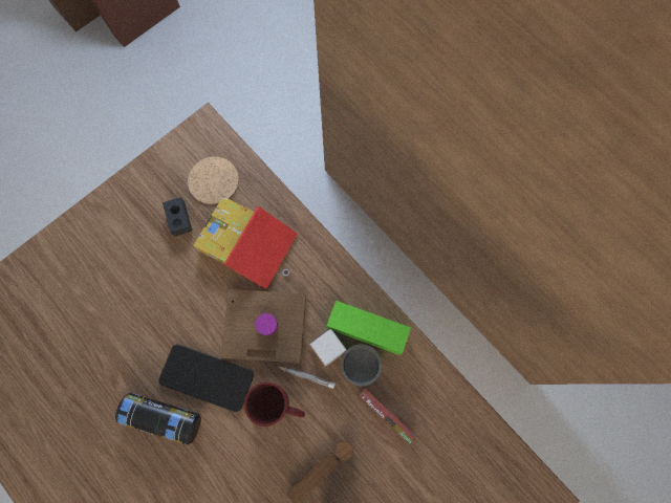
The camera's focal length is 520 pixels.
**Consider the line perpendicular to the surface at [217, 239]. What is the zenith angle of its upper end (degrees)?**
0

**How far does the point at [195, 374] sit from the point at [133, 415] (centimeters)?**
12

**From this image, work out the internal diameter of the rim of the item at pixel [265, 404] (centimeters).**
6

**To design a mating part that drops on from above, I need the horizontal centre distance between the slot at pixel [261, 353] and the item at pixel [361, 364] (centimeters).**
18

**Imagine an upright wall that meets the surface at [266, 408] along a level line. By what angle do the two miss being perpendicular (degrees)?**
0

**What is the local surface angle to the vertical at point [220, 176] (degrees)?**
90

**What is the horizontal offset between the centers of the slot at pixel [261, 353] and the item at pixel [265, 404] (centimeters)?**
9

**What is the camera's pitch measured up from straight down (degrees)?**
14

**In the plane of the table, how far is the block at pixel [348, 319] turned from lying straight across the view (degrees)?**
20

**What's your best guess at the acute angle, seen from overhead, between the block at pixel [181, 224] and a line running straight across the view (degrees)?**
72

